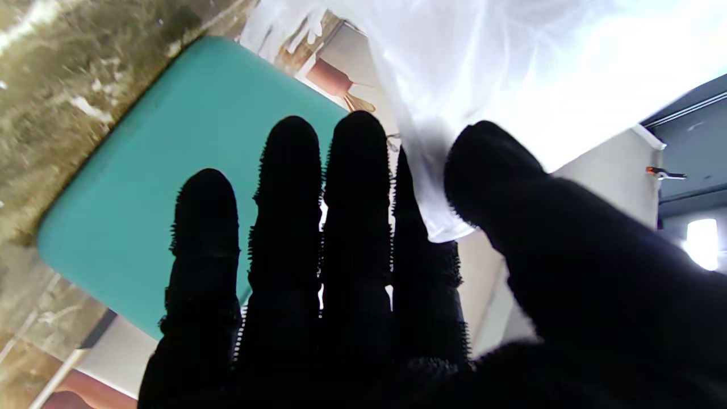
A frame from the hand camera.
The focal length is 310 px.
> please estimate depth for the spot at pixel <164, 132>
22.4cm.
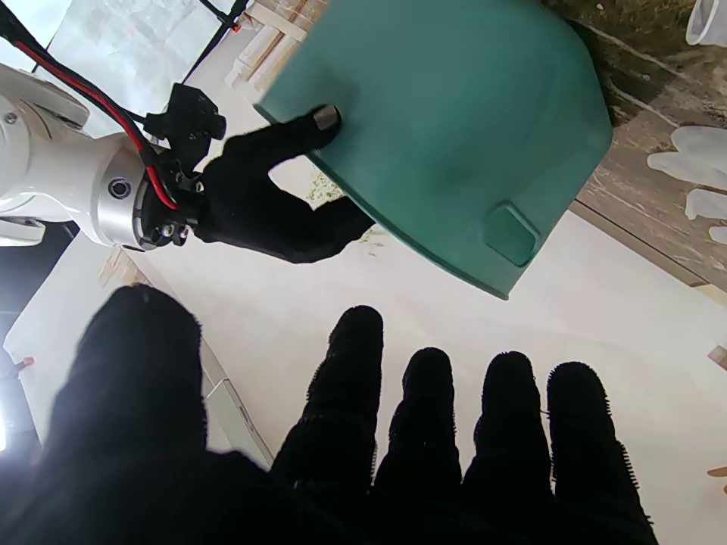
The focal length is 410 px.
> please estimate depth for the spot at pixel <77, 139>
28.0cm.
